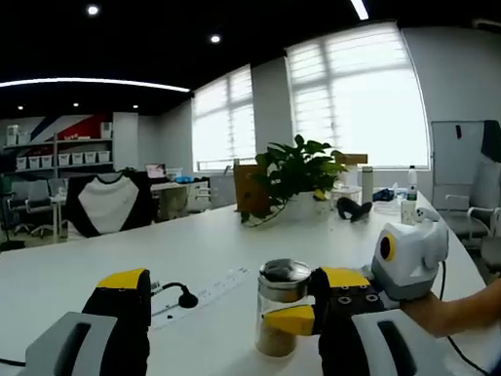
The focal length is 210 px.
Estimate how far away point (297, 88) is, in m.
2.482
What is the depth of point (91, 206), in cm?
79.8
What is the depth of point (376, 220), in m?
0.694
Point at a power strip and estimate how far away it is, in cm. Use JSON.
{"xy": [171, 314], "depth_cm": 29.4}
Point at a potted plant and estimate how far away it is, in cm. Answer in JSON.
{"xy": [298, 172], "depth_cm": 81.3}
